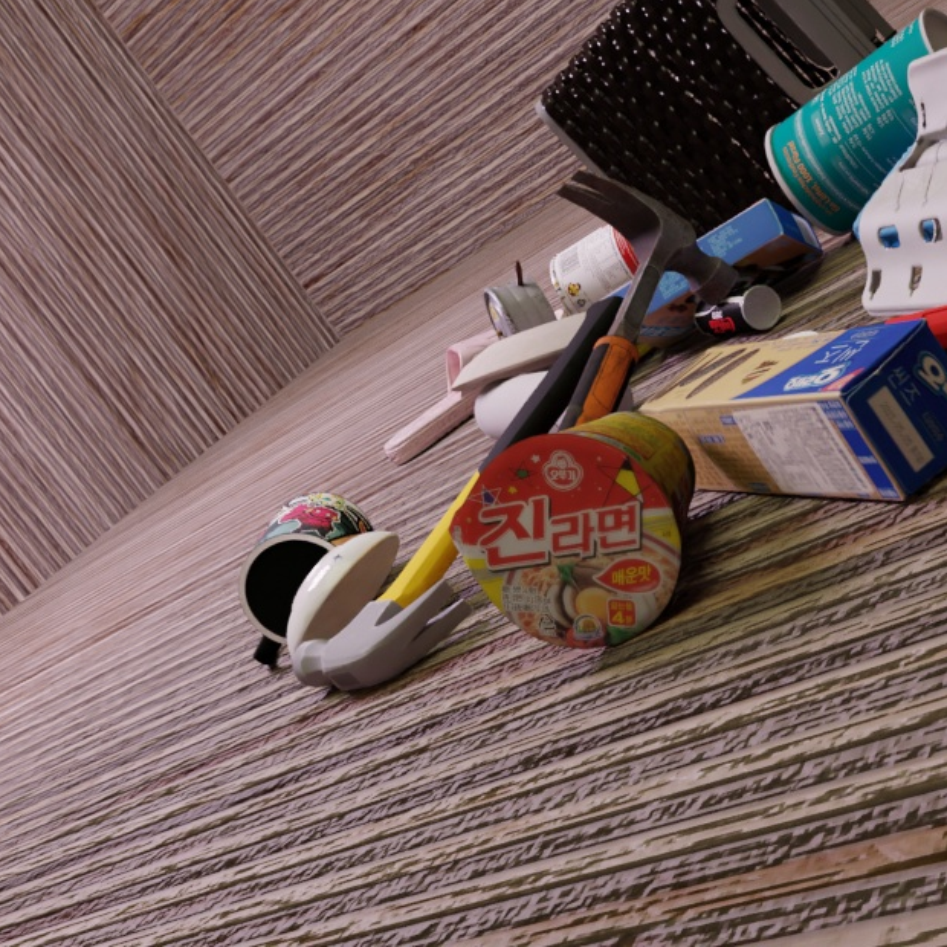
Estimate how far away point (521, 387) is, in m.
1.025
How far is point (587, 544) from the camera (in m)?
0.618
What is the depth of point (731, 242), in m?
1.032
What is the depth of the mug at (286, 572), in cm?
99.9
